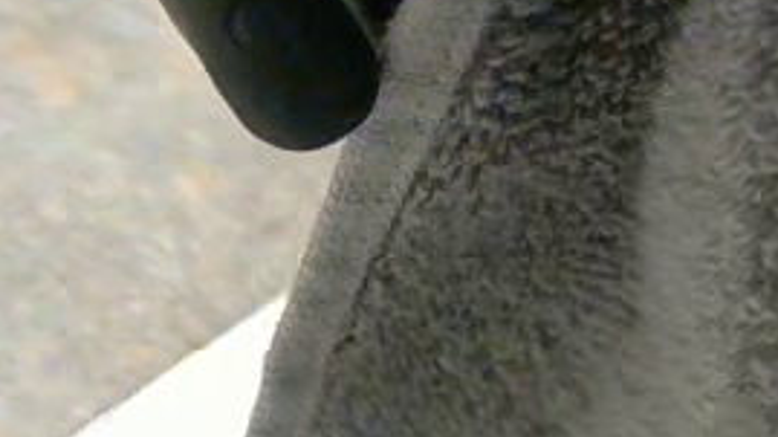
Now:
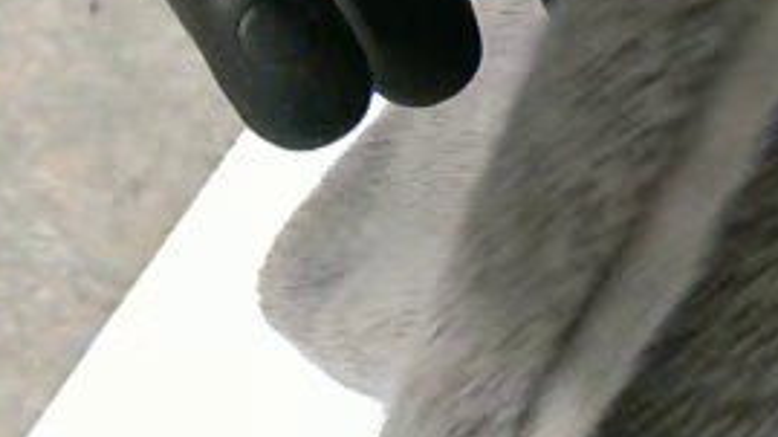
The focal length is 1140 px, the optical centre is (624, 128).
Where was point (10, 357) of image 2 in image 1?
[78, 358]
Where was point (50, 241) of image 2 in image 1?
[166, 256]
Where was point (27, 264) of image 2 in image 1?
[134, 271]
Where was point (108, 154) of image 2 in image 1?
[258, 191]
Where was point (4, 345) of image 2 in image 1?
[77, 344]
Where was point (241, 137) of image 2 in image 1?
hidden
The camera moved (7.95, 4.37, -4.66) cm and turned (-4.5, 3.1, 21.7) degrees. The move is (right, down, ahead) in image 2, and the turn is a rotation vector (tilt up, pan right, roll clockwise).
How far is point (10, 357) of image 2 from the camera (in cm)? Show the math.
In image 1: (78, 358)
Lens distortion: small
Corrected for the turn = (78, 358) rotated by (4.5, -3.1, -21.7) degrees = (122, 470)
Shift in y = 470 - 357 = 113 px
Pixels from centre = 470 - 128 = 342 px
Depth = (focal length * move down - pixels from centre * move ahead) / shift = (1140 * 4.37 - 342 * (-4.66)) / 113 = (4981.8 - (-1593.72)) / 113 = 6575.52 / 113 = 58.2 cm
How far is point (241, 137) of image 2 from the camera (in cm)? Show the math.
In image 1: hidden, so can't triangulate
Depth by eye: about 61.9 cm
